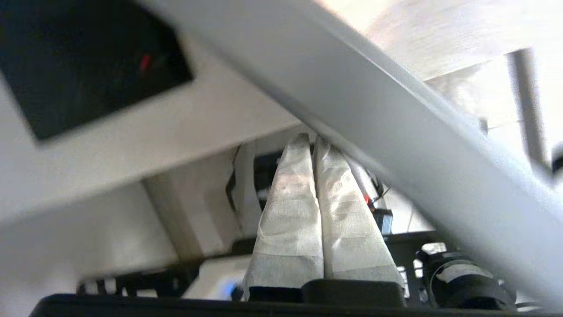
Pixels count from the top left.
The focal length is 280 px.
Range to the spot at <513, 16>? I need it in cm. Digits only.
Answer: 29.7
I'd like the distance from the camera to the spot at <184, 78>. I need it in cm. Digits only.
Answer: 37.5
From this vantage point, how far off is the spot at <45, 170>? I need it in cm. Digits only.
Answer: 46.8
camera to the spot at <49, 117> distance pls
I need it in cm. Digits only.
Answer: 43.3
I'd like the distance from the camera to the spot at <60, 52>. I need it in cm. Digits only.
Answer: 39.7
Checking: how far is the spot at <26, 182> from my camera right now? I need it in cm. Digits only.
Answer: 48.5
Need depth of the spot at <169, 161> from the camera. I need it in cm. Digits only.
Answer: 41.3
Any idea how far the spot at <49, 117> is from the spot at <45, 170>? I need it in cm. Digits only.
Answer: 9.6
